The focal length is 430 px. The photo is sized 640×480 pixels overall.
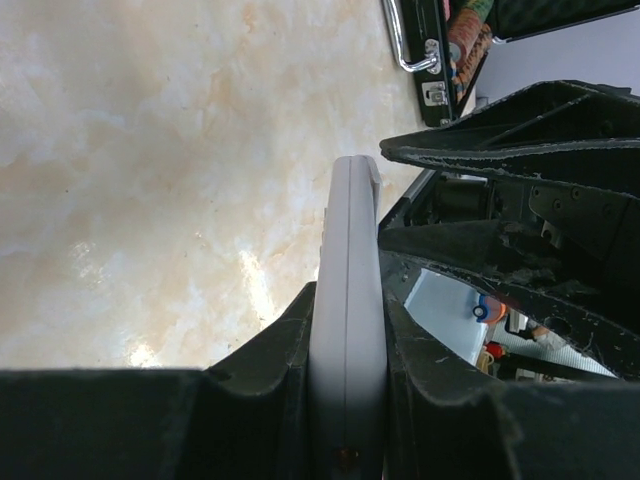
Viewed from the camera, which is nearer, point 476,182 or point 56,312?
point 56,312

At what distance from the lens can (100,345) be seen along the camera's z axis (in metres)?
0.198

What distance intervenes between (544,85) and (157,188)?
178 mm

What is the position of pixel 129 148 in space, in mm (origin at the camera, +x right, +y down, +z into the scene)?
(-84, -41, 196)

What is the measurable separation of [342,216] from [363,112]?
0.865ft

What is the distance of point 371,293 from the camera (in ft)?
0.334

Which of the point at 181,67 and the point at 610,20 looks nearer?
the point at 181,67

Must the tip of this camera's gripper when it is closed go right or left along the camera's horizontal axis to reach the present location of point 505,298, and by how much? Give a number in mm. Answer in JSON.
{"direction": "right", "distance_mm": 63}

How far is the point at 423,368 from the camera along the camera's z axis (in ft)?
0.272

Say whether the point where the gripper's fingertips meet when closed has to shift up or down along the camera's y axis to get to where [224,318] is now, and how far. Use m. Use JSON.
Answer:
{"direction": "down", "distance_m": 0.028}

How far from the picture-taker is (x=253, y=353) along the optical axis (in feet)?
0.299

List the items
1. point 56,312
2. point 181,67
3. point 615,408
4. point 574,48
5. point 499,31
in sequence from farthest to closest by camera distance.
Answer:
point 574,48 > point 499,31 > point 181,67 > point 56,312 > point 615,408

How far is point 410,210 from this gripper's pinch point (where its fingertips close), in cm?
35.9

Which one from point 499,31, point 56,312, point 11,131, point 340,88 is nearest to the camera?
point 11,131

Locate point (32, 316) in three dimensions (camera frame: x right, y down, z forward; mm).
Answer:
(-110, 29, 172)

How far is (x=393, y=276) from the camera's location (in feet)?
1.551

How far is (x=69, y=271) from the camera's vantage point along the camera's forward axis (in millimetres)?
182

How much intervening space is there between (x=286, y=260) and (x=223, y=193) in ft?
0.262

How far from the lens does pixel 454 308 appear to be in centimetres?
74.7

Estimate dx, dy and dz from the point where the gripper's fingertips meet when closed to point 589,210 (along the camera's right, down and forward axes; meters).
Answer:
(0.098, -0.031, 0.016)

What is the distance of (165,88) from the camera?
0.207 meters

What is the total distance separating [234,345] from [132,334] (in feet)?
0.247

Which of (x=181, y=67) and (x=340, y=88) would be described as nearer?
(x=181, y=67)

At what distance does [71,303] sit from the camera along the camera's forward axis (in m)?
0.184

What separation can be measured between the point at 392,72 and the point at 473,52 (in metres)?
0.169

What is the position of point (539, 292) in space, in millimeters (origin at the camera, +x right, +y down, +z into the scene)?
(83, 20, 157)

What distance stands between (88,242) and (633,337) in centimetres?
21.0
